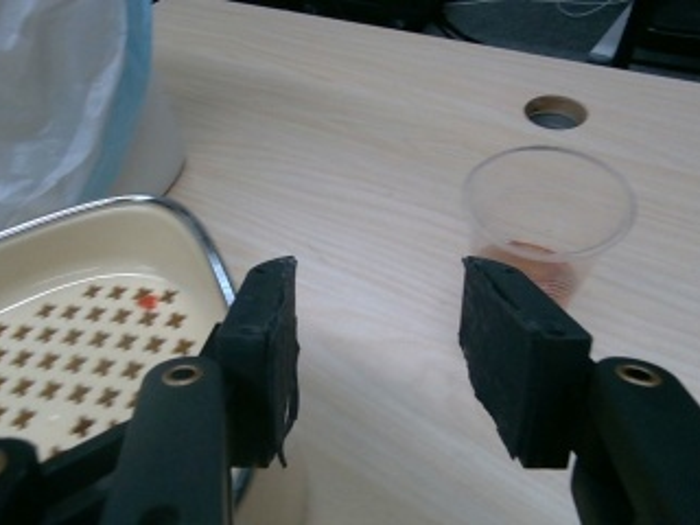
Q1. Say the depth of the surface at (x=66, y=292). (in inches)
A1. 7.3 inches.

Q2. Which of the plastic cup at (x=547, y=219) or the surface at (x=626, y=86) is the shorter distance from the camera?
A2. The plastic cup at (x=547, y=219).

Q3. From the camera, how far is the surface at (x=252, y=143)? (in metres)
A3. 0.411 metres.

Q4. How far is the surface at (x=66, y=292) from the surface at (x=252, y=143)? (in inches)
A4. 10.0 inches.

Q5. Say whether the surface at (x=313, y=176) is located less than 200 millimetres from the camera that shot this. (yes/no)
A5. No.

